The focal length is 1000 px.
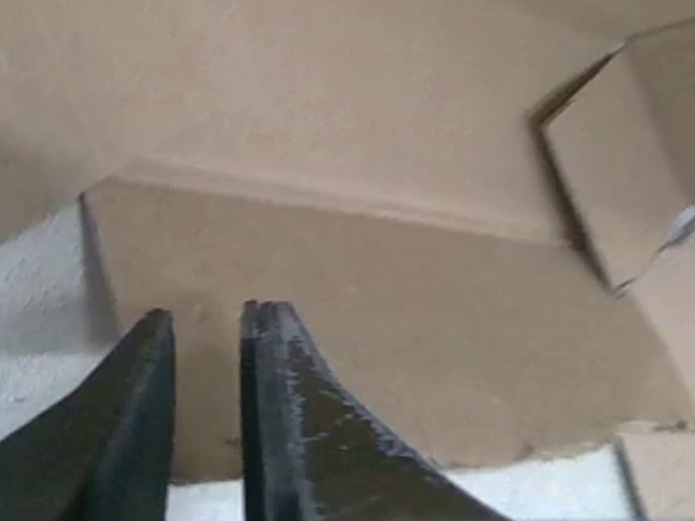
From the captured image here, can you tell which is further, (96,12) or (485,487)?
(485,487)

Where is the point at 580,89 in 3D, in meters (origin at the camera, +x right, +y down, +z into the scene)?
(0.065, -0.049, 0.284)

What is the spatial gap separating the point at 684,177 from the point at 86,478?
26.1 centimetres

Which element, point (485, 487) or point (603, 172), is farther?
point (603, 172)

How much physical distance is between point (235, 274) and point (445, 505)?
0.113 m

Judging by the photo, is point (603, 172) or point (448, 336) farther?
point (603, 172)

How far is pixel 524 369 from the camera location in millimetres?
250

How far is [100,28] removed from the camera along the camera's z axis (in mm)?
171

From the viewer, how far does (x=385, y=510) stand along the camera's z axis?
81 millimetres

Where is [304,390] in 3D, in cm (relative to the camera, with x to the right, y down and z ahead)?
(-0.5, 1.4, 11.2)

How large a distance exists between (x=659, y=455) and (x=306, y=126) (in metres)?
0.159

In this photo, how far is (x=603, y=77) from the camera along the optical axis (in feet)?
0.941

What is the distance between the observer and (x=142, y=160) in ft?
0.586

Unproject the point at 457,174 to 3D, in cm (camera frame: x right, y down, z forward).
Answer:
(2.6, -2.1, 24.2)

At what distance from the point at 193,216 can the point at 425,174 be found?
0.223 ft

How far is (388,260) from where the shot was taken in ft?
0.731

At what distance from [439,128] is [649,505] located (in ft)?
0.434

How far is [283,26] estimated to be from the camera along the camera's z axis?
20.2 centimetres

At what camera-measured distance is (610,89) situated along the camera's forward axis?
0.948 feet

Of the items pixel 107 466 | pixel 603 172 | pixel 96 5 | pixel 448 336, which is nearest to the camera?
pixel 107 466

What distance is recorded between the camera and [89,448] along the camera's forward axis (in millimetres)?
94

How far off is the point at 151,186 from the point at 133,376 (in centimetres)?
7.2

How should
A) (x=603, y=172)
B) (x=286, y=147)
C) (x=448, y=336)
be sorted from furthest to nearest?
(x=603, y=172) → (x=448, y=336) → (x=286, y=147)
